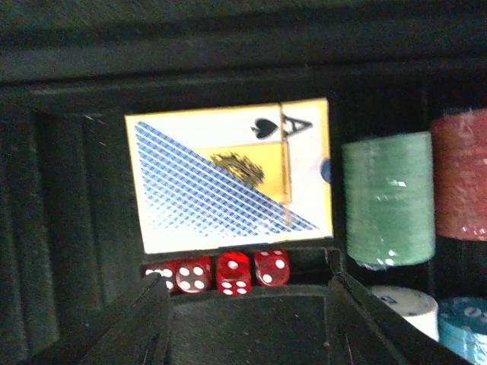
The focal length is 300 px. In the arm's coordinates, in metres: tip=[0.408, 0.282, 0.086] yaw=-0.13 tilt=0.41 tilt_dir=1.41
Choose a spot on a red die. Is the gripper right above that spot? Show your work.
Red die: at (233, 280)
Spot straight below the gripper: (246, 247)
Error right in the image: about -0.006 m
Error up in the image: about -0.018 m
Image right, in the arm's axes = (cos(yaw), sin(yaw)) = (cos(-0.13), sin(-0.13)) = (0.992, -0.130)
Image up, in the arm's axes = (-sin(yaw), cos(yaw)) = (0.130, 0.992)
Move = error right * image right + error up * image up = -0.006 * (0.992, -0.130) + (-0.018) * (0.130, 0.992) = (-0.008, -0.017) m
New position = tip + move = (0.408, 0.282) + (-0.008, -0.017) = (0.400, 0.265) m
Length of the move = sqrt((-0.008)^2 + (-0.017)^2) = 0.019 m
Lined up (within 0.02 m)? 0.019 < 0.02, so yes
